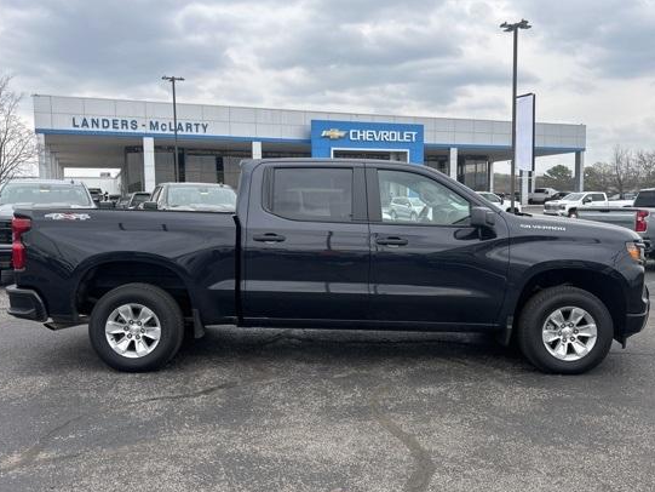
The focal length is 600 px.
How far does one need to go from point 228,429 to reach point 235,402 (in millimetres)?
515

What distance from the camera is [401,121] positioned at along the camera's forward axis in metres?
47.1

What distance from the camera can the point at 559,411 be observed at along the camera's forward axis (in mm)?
4446

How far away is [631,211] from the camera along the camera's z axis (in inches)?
488

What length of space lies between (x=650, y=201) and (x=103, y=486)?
13.9m

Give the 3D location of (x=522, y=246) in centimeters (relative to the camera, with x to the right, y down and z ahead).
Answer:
(169, 1, 516)

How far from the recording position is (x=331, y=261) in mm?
5159

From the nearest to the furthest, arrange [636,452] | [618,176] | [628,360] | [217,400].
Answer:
[636,452] → [217,400] → [628,360] → [618,176]

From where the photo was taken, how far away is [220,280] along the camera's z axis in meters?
5.24

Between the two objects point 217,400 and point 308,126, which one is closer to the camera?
point 217,400

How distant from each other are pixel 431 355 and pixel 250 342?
193cm

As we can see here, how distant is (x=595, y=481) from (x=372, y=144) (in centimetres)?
4190

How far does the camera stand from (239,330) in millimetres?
6978

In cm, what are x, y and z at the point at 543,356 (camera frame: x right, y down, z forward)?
(189, 97, 522)

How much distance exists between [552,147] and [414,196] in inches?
1954

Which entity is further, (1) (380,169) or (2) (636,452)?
(1) (380,169)

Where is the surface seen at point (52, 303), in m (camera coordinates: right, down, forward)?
(-2.44, 0.51, 5.32)

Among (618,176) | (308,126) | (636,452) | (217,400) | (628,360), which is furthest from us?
(618,176)

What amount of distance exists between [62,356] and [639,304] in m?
5.43

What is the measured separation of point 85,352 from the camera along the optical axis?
6.06m

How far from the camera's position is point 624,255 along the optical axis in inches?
205

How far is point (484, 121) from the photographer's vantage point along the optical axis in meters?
48.7
